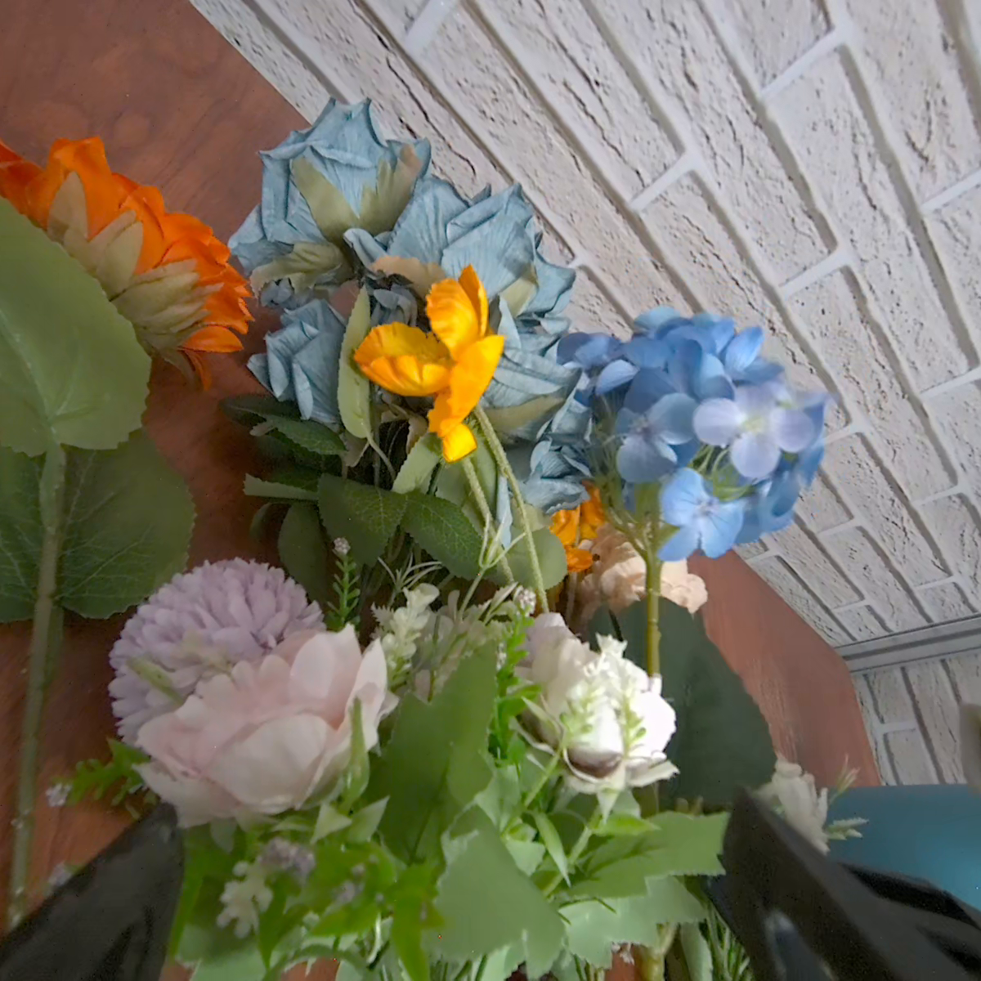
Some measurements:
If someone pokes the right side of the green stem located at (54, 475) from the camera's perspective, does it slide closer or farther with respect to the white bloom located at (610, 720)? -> farther
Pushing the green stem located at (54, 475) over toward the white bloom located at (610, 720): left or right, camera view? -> right
